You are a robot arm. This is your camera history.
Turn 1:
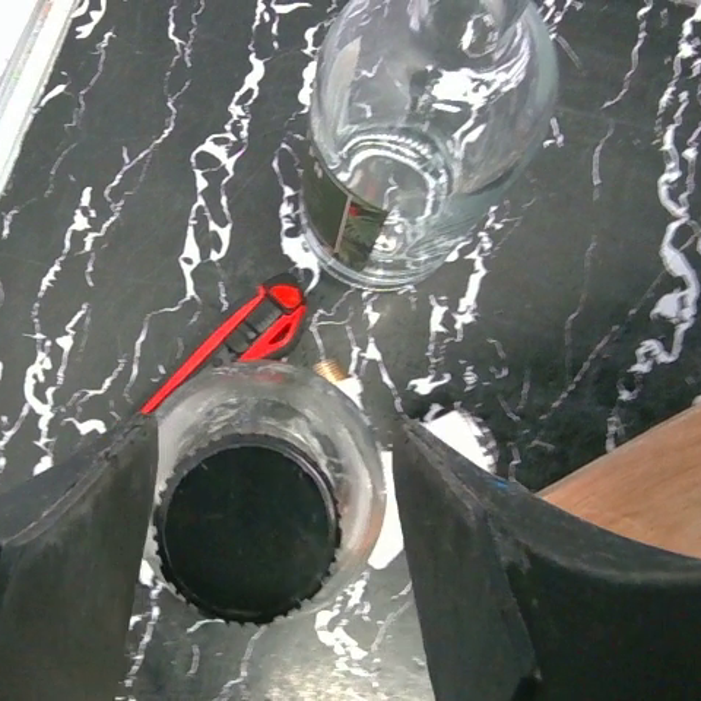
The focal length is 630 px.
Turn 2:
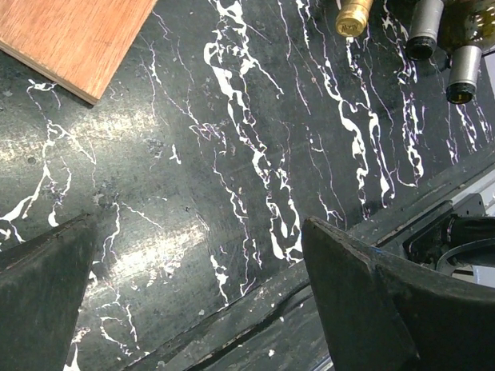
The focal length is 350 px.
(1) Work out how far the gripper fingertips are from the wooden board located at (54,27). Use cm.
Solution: Roughly 17.1 centimeters.
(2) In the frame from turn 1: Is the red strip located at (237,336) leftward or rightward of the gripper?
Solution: Left.
